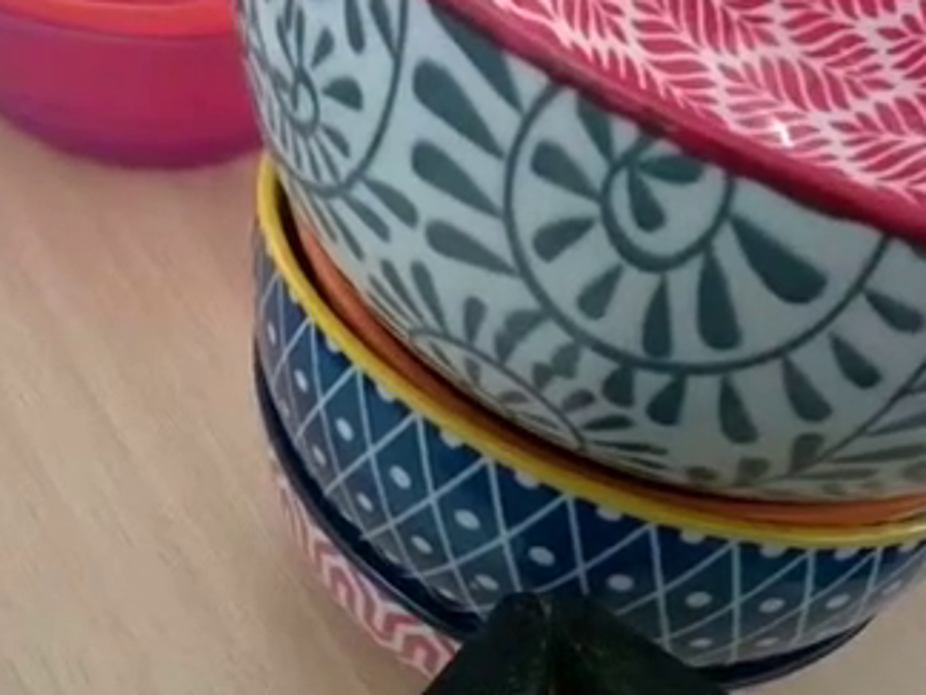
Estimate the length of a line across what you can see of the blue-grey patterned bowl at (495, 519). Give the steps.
Physical size: about 9.2 cm
Edge pixels: (258, 343), (882, 605)
Size in pixels = sqrt((882 - 258)^2 + (605 - 343)^2) = 677 px
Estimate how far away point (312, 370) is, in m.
0.119
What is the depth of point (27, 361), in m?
0.201
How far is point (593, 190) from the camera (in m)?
0.073
